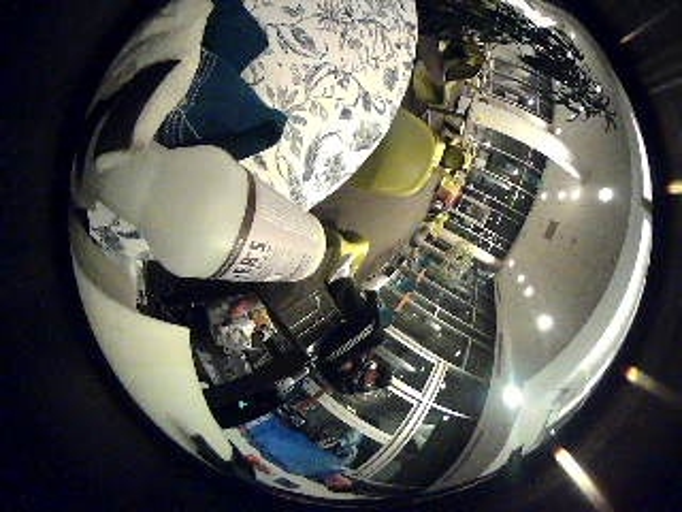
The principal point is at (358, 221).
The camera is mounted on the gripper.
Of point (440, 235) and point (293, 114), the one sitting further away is point (440, 235).
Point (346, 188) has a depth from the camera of 167 cm.
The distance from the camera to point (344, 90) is 28 cm.
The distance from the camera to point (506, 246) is 392 cm.
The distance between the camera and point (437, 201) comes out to 514 cm.
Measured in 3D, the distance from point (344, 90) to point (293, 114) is 13 cm.
